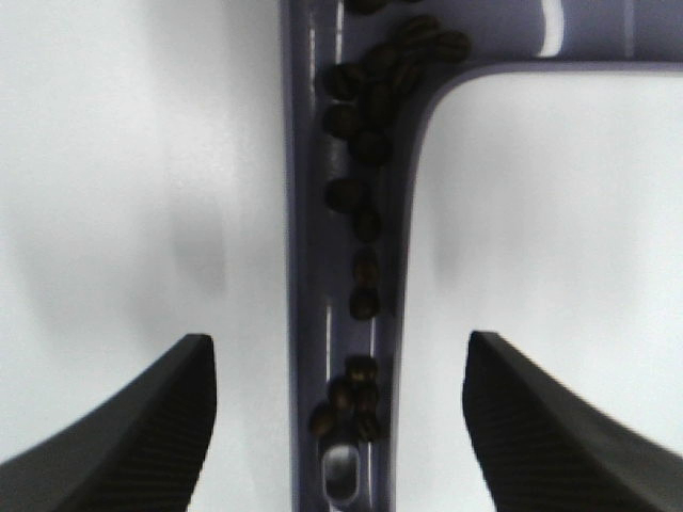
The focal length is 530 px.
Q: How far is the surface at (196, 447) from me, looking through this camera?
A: 10.6 cm
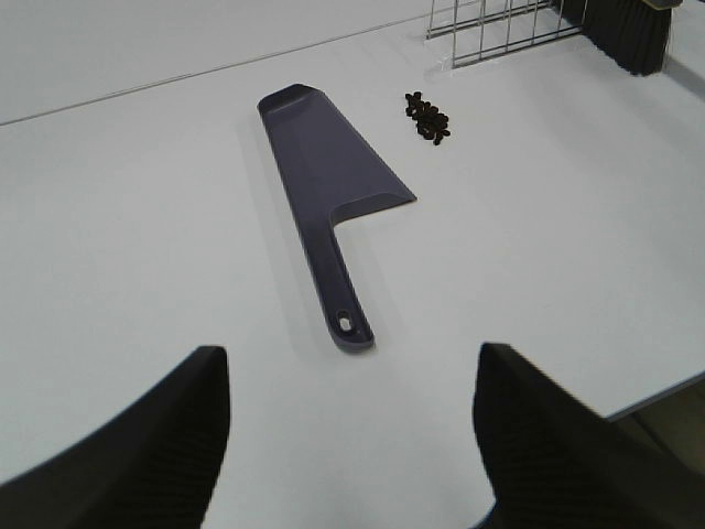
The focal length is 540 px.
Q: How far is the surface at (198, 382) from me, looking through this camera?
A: 9.8 cm
